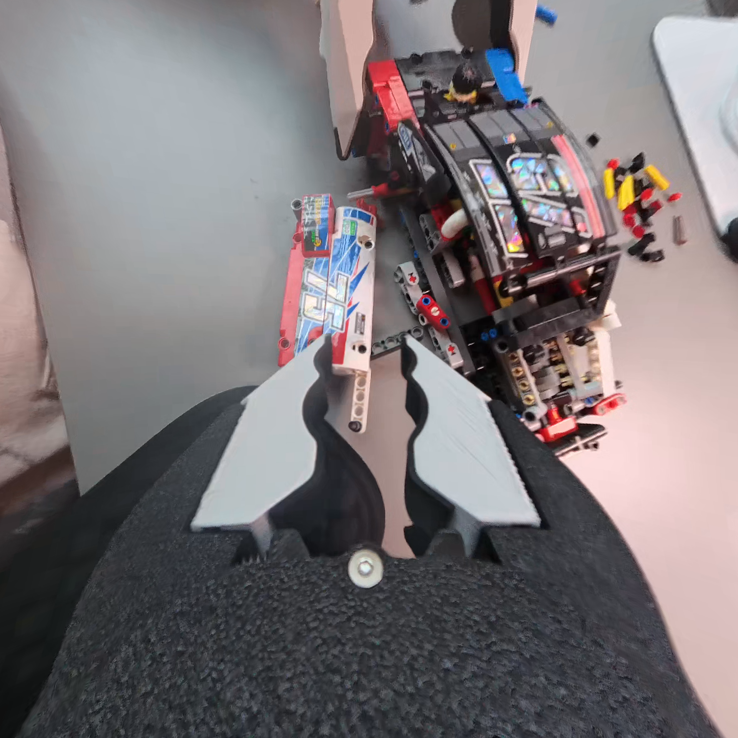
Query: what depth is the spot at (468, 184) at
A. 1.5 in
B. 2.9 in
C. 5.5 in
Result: C
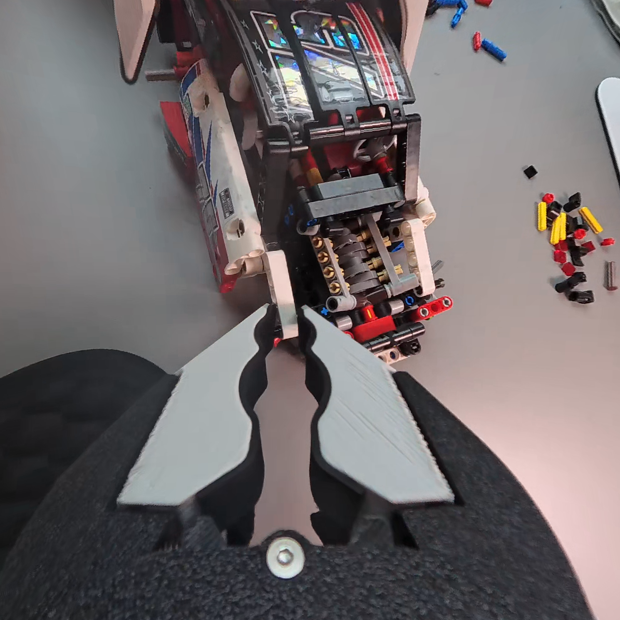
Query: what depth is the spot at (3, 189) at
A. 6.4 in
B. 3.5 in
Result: A
